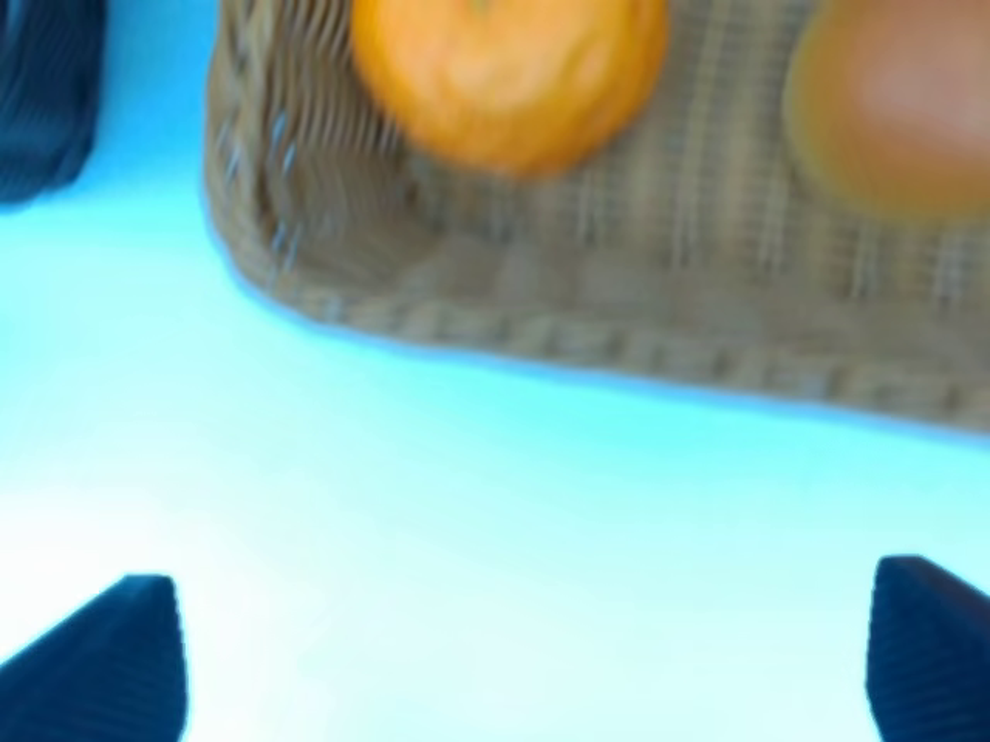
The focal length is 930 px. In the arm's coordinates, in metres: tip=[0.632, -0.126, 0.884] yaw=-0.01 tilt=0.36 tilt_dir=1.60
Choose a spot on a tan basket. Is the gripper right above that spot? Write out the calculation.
Tan basket: at (682, 262)
Spot straight below the gripper: (515, 463)
Offset right in the picture: about 0.047 m
Offset up in the picture: about 0.058 m
Picture right, in the arm's axes = (cos(yaw), sin(yaw)) = (cos(-0.01), sin(-0.01)) = (1.000, -0.010)
Picture up, in the arm's axes = (-sin(yaw), cos(yaw)) = (0.010, 1.000)
Move = offset right * picture right + offset up * picture up = 0.047 * (1.000, -0.010) + 0.058 * (0.010, 1.000) = (0.048, 0.058) m
Target = tip + move = (0.632, -0.126) + (0.048, 0.058) = (0.680, -0.068) m
Distance to move = sqrt(0.048^2 + 0.058^2) = 0.075 m
Lined up (within 0.02 m)? 0.075 >= 0.02, so no
